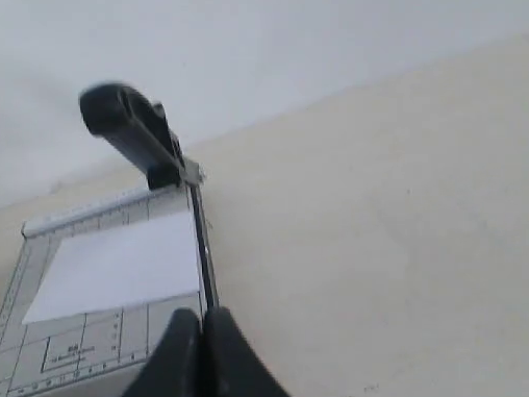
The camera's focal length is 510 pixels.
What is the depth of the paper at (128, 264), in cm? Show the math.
Real size ≈ 13.9 cm
Edges: (41, 284), (197, 250)
Apparent size = √((197 − 41)² + (284 − 250)²) = 160 px
Distance from the camera = focal length × real size ÷ apparent size = 510 × 13.9 ÷ 160 = 44.3 cm
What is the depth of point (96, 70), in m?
0.580
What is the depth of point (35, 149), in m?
0.631
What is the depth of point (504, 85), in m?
0.524
